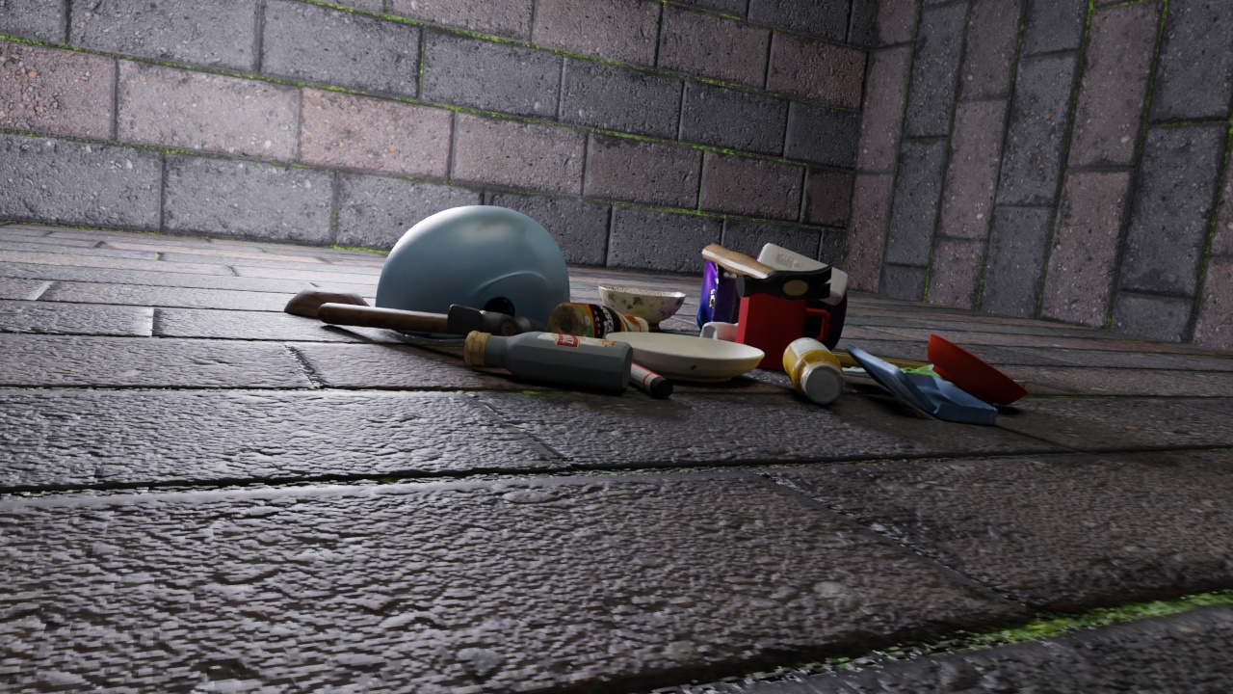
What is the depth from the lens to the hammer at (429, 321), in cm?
101.5
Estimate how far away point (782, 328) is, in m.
1.11
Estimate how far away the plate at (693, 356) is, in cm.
101.2
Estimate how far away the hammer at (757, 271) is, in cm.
118.2
